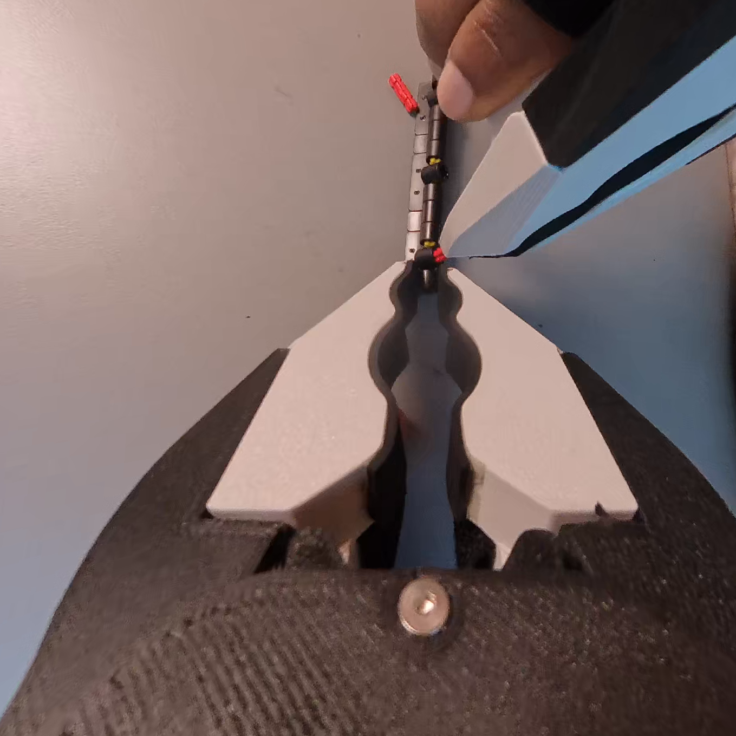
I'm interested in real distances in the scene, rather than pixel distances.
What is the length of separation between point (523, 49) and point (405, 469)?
0.121 meters

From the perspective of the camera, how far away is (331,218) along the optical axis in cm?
15.2

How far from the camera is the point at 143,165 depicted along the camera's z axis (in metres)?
0.144

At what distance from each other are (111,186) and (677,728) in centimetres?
17.3

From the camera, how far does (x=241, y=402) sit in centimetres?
8.8

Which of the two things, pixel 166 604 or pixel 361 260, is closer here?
pixel 166 604

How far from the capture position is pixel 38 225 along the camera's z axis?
0.454 feet

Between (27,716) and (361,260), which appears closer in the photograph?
(27,716)

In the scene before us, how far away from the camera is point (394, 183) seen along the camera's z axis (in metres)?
0.156

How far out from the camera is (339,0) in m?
0.157

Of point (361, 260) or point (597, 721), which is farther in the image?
point (361, 260)

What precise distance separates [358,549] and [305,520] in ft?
0.272

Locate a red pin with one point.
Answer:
[402,94]

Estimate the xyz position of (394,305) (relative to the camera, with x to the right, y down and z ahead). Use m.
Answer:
(0.007, -0.017, 0.108)

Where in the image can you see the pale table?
(132, 126)

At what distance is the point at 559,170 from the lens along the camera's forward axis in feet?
0.229

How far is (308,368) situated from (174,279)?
74mm

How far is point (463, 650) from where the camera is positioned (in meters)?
0.051

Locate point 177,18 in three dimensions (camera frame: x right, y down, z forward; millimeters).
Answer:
(-66, -123, 148)
